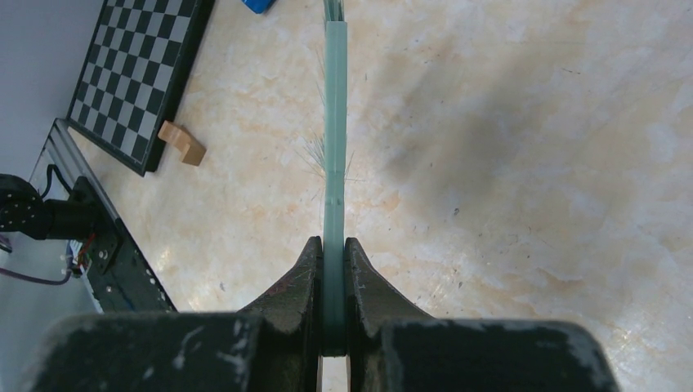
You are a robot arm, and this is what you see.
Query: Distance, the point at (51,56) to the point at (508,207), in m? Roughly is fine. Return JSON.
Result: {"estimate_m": 0.82}
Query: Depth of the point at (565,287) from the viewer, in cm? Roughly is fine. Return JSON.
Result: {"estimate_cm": 24}
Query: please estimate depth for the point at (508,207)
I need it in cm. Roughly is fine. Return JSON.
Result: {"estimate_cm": 26}
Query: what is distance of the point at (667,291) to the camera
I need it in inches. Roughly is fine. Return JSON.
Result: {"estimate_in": 8}
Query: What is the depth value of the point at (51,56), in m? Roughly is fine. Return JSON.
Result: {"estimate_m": 0.65}
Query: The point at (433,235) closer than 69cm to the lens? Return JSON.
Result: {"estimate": true}
